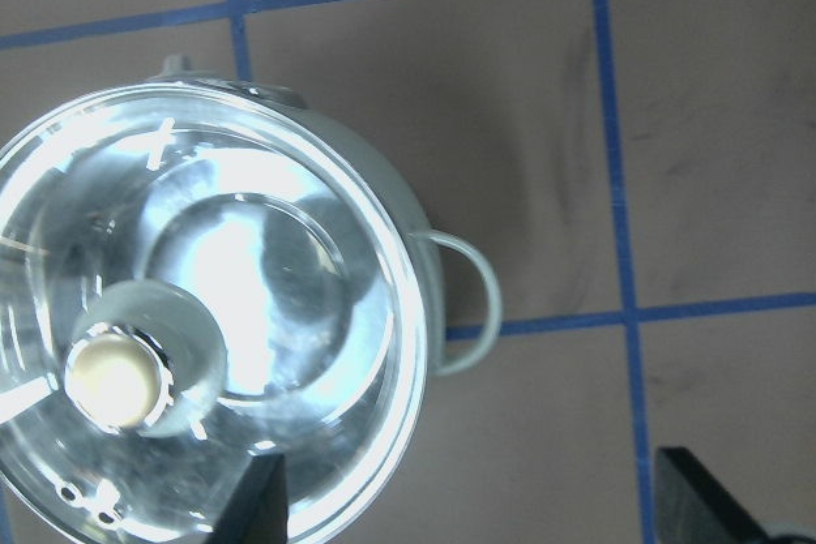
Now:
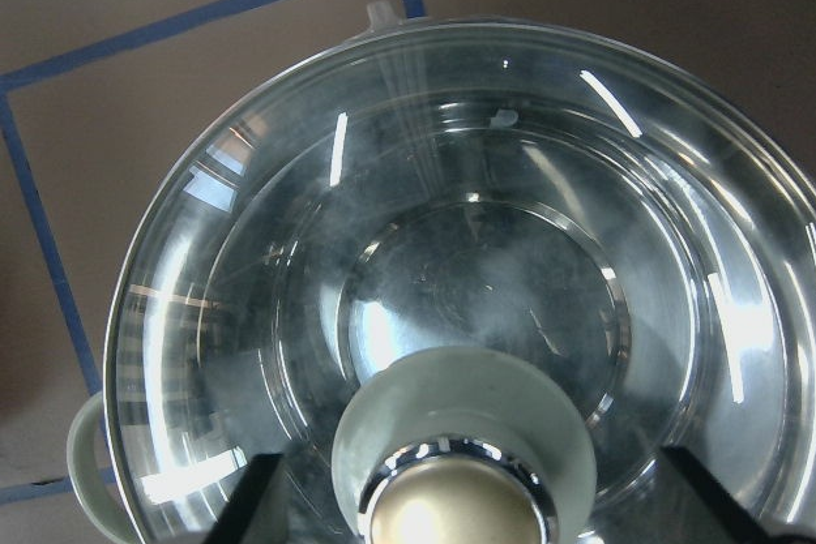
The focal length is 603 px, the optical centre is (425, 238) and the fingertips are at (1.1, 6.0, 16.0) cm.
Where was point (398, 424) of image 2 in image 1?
[122, 315]
